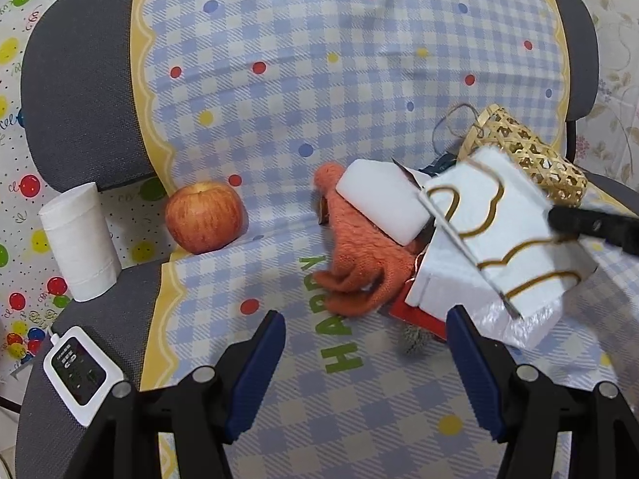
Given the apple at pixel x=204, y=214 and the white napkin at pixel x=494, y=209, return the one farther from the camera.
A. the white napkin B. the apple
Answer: B. the apple
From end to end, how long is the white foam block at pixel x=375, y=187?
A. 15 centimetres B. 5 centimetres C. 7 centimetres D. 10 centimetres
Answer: C. 7 centimetres
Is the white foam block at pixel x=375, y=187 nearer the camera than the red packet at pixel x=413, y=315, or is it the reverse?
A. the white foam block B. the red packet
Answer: B. the red packet
